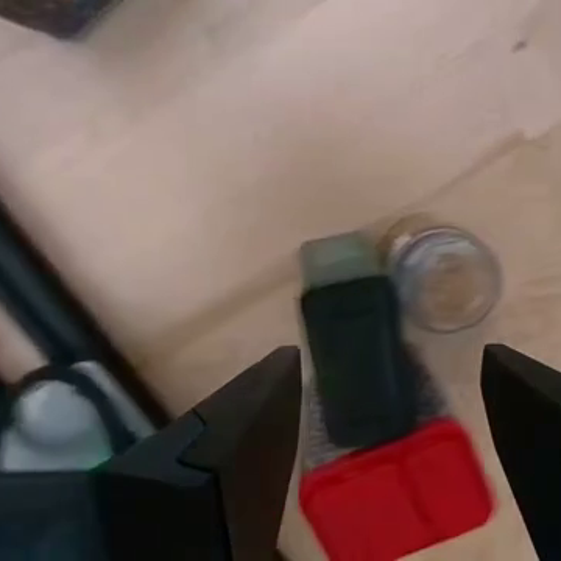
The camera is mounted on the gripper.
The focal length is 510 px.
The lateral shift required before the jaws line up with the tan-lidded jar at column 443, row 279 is 27 millimeters right.
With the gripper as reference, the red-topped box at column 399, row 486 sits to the right.
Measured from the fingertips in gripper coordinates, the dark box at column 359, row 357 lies 4 millimeters left, 20 millimeters down and 45 millimeters forward.
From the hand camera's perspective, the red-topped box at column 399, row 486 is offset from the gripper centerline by 69 millimeters down.
